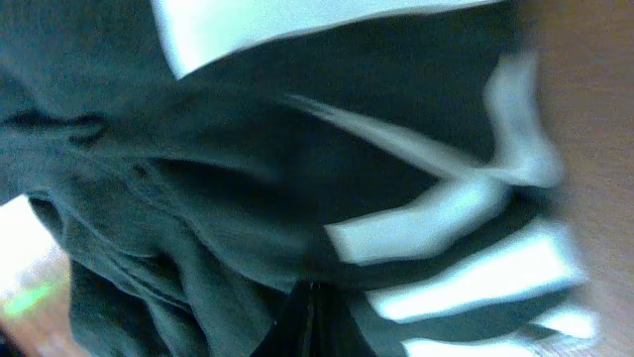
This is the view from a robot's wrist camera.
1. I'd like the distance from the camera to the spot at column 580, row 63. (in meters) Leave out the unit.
0.110
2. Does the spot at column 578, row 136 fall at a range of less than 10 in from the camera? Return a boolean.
true
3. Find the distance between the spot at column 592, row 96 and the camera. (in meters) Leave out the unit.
0.111
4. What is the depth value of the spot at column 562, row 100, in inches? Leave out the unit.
4.5
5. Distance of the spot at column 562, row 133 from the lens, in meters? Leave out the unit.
0.116
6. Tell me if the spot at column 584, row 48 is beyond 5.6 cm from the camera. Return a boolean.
true
